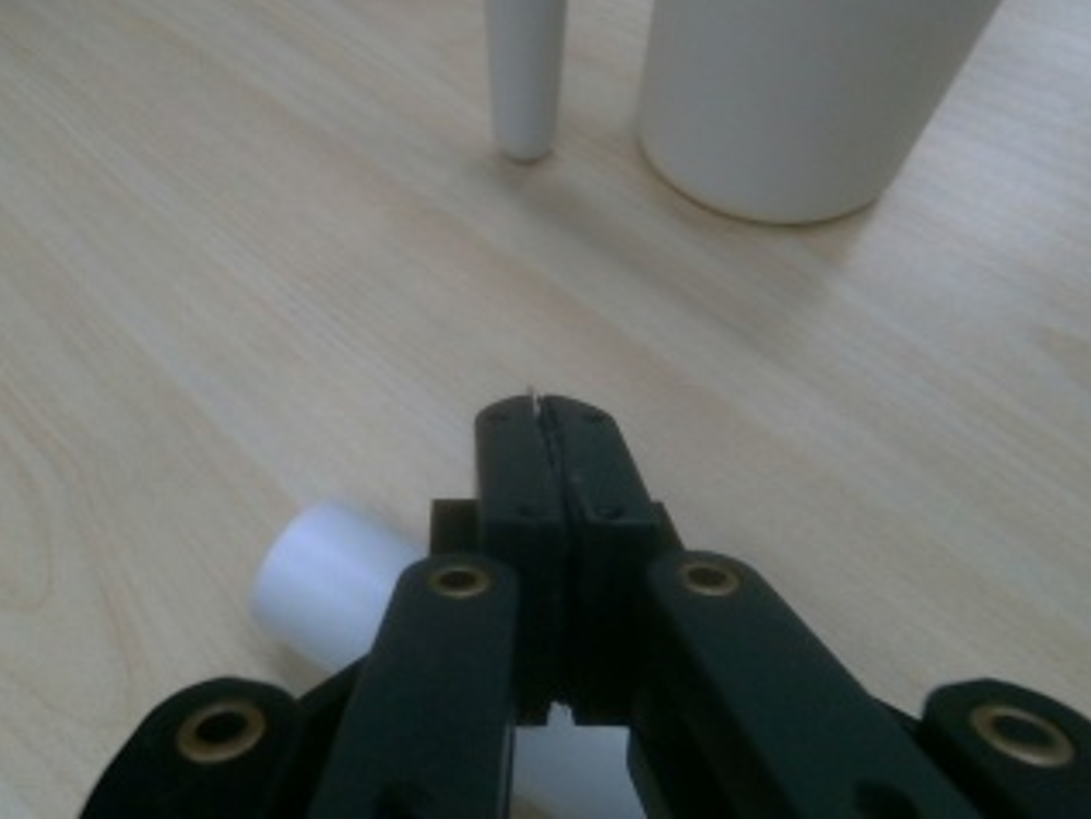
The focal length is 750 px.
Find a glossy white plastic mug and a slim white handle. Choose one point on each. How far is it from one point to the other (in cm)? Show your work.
Glossy white plastic mug: pixel (793, 84), depth ≈ 15.7 cm
Slim white handle: pixel (535, 36), depth ≈ 17.4 cm
Gap in the image plane ≈ 5.6 cm
Depth gap = 17.4 − 15.7 = 1.7 cm
Distance = √(gap in the image plane² + depth gap²) = √(5.6² + 1.7²) = 5.9 cm
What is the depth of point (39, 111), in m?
0.23
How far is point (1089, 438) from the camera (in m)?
0.15
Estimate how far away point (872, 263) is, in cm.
18.3
